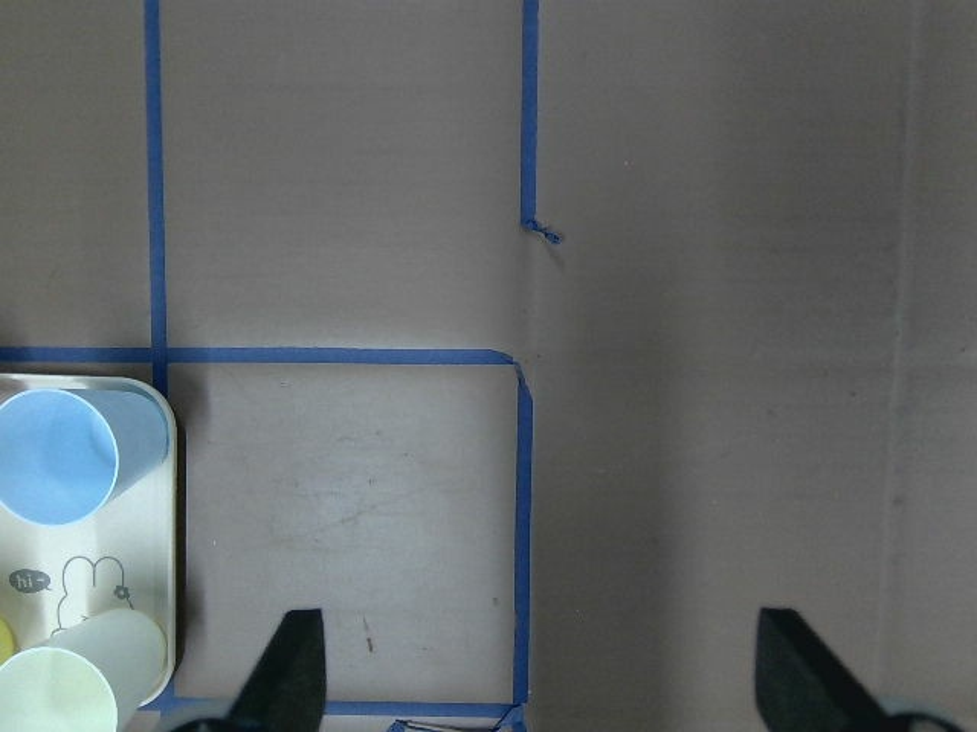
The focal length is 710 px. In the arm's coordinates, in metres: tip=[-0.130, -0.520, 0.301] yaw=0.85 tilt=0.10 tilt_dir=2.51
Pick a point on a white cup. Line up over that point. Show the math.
White cup: at (63, 693)
Spot straight below the gripper: (519, 449)
Error right in the image ≈ -0.291 m
Error up in the image ≈ -0.145 m
Image right, in the arm's axes = (cos(yaw), sin(yaw)) = (cos(0.85), sin(0.85)) = (0.660, 0.751)
Image up, in the arm's axes = (-sin(yaw), cos(yaw)) = (-0.751, 0.660)
Move = error right * image right + error up * image up = -0.291 * (0.660, 0.751) + (-0.145) * (-0.751, 0.660) = (-0.083, -0.314) m
Goal = tip + move = (-0.130, -0.520) + (-0.083, -0.314) = (-0.213, -0.834) m
Length of the move = sqrt((-0.083)^2 + (-0.314)^2) = 0.325 m
Lined up to begin with (within 0.02 m)? 0.325 >= 0.02, so no
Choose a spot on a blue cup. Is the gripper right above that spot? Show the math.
Blue cup: at (54, 456)
Spot straight below the gripper: (519, 449)
Error right in the image ≈ -0.285 m
Error up in the image ≈ 0.006 m
Image right, in the arm's axes = (cos(yaw), sin(yaw)) = (cos(0.85), sin(0.85)) = (0.660, 0.751)
Image up, in the arm's axes = (-sin(yaw), cos(yaw)) = (-0.751, 0.660)
Move = error right * image right + error up * image up = -0.285 * (0.660, 0.751) + 0.006 * (-0.751, 0.660) = (-0.193, -0.210) m
Goal = tip + move = (-0.130, -0.520) + (-0.193, -0.210) = (-0.323, -0.730) m
Length of the move = sqrt((-0.193)^2 + (-0.210)^2) = 0.285 m
Lined up (within 0.02 m)? 0.285 >= 0.02, so no
